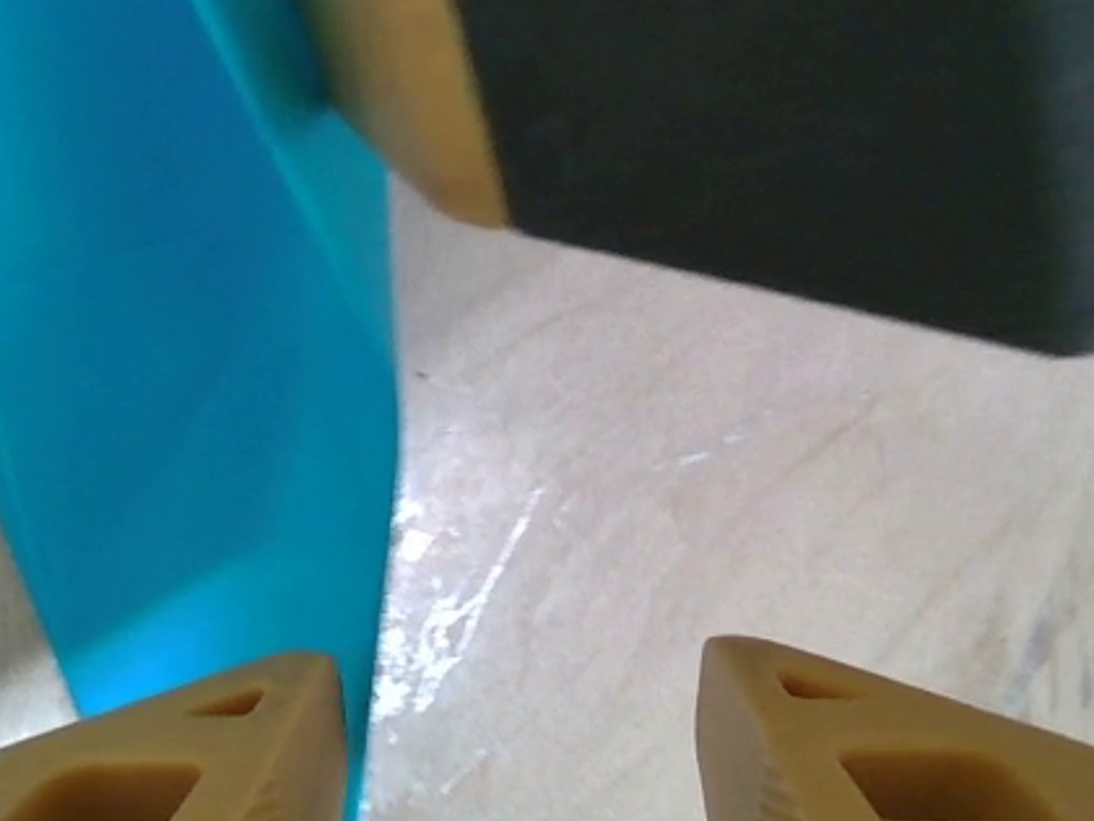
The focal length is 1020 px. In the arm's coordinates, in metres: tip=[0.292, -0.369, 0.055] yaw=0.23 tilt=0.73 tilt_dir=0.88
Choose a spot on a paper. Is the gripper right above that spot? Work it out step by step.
Paper: pixel (152, 349)
Going straight down, the gripper lands at: (339, 586)
Offset right in the image ≈ -0.023 m
Offset up in the image ≈ 0.030 m
Image right, in the arm's axes = (cos(yaw), sin(yaw)) = (cos(0.23), sin(0.23)) = (0.974, 0.228)
Image up, in the arm's axes = (-sin(yaw), cos(yaw)) = (-0.228, 0.974)
Move = offset right * image right + offset up * image up = -0.023 * (0.974, 0.228) + 0.030 * (-0.228, 0.974) = (-0.029, 0.024) m
Target = tip + move = (0.292, -0.369) + (-0.029, 0.024) = (0.263, -0.345) m
Distance to move = sqrt((-0.029)^2 + 0.024^2) = 0.038 m
Lined up (within 0.02 m)? 0.038 >= 0.02, so no
